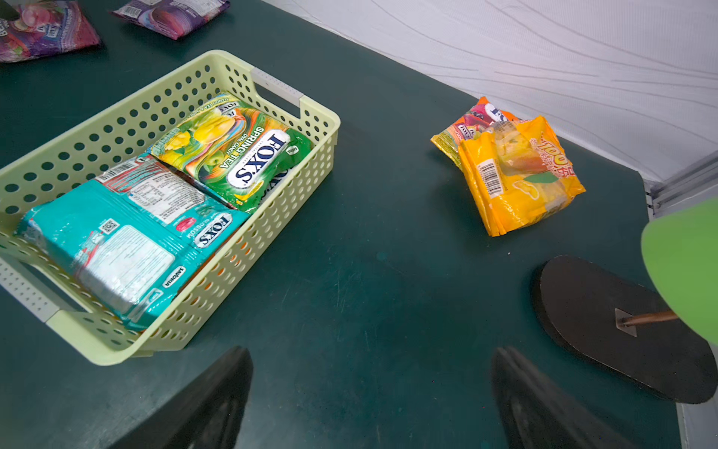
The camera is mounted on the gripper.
1. To bring the basket at (x=113, y=136) to the yellow bag at (x=522, y=180), should the robot move it toward the left or the right side of the image?
right
2. In the direction the gripper is pointing, would moving 0.36 m leave the fingertips short of the basket at (x=113, y=136)?
no
3. Looking at this image, if the gripper moves 0.6 m forward, will the fingertips travel beyond the yellow bag at (x=522, y=180)?
yes
